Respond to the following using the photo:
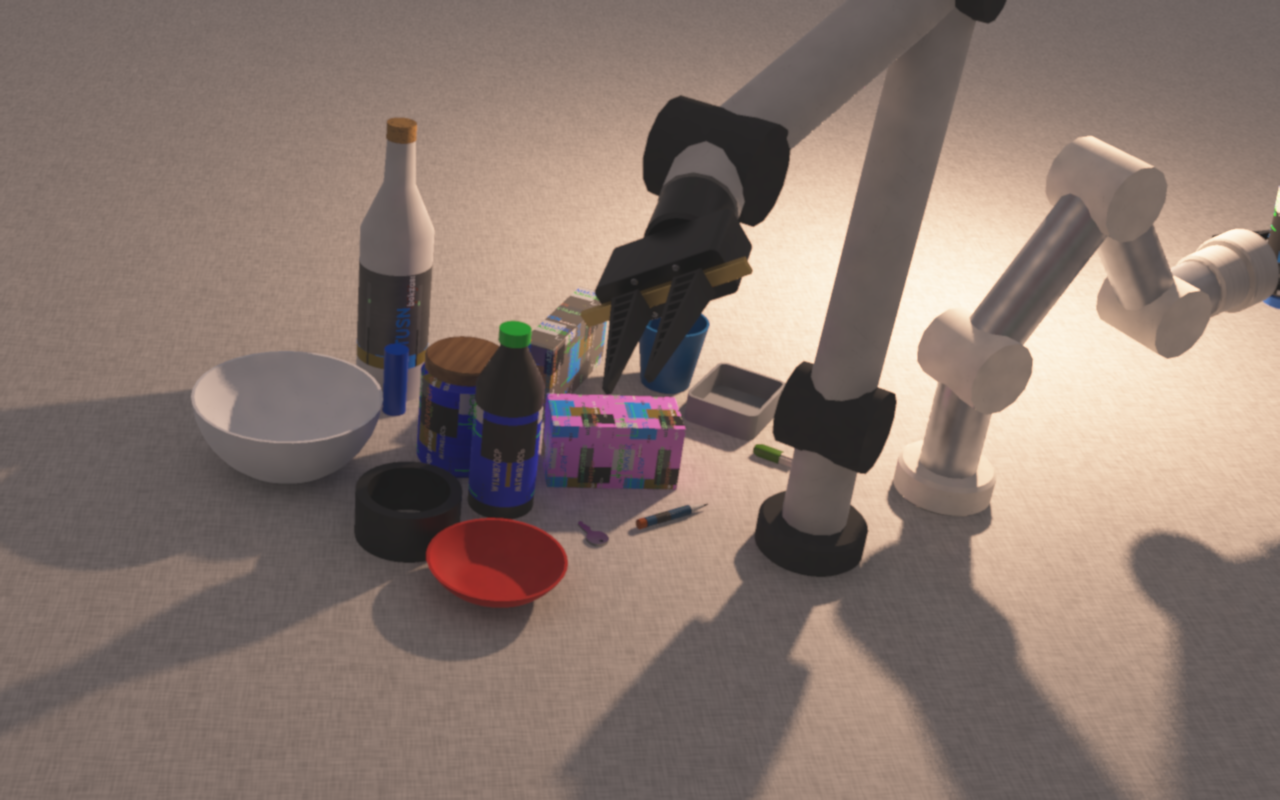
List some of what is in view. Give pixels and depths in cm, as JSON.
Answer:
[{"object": "box", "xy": [568, 345], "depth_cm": 162.5}]

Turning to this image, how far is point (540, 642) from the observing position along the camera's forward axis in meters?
1.30

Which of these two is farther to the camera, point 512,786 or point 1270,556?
point 1270,556

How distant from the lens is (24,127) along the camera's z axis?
218.6cm

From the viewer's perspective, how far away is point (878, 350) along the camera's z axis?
1.35m

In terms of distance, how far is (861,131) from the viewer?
2.62 metres

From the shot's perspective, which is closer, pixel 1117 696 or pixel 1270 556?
pixel 1117 696

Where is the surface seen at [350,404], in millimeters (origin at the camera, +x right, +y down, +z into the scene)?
(-293, 5, 1532)

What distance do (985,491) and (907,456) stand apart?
0.289 feet

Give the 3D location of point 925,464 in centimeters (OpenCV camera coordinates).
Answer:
(29.5, 6.7, 156.4)

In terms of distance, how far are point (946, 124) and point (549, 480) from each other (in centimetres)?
52.1

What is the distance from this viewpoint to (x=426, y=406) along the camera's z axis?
1480mm

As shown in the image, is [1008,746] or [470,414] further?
[470,414]

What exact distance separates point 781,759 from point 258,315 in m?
0.88

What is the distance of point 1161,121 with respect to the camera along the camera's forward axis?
2892 mm

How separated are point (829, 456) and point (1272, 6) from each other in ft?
10.28

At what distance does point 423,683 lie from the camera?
4.045ft

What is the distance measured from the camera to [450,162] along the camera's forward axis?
7.426ft
